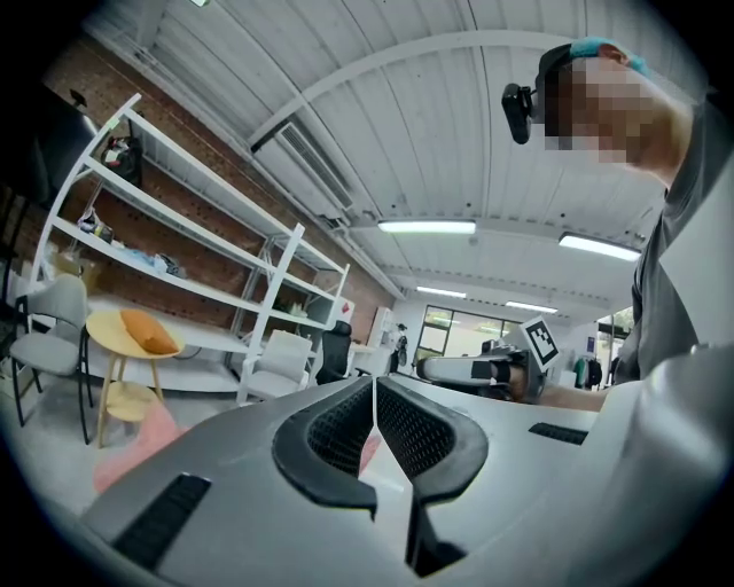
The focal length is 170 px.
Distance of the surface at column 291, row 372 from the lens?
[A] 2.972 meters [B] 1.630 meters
B
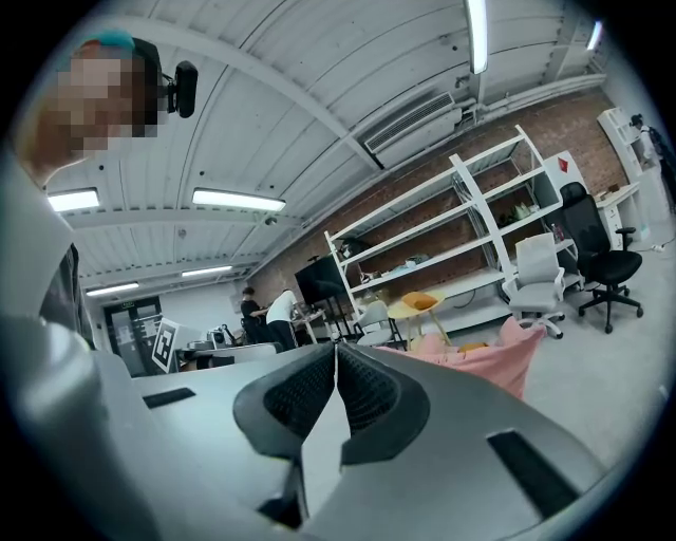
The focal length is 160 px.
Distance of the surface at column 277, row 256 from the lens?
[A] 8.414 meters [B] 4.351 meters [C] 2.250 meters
B
